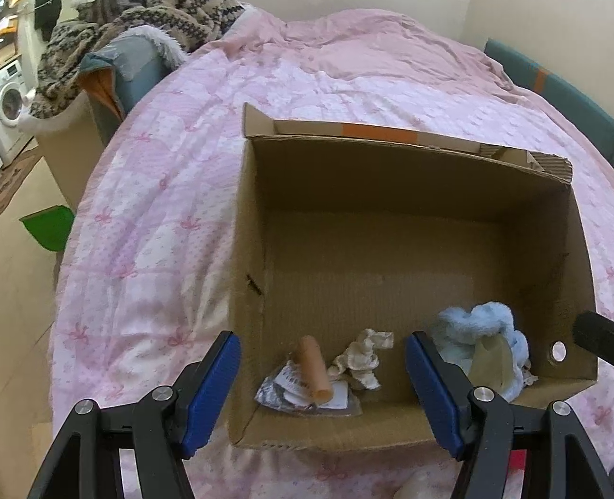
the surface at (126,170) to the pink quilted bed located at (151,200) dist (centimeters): 5.4
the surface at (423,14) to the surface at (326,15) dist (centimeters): 62.6
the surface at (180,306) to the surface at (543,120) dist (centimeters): 110.4
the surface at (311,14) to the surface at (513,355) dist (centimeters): 165.4
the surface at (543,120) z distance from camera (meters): 0.664
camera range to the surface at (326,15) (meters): 1.092
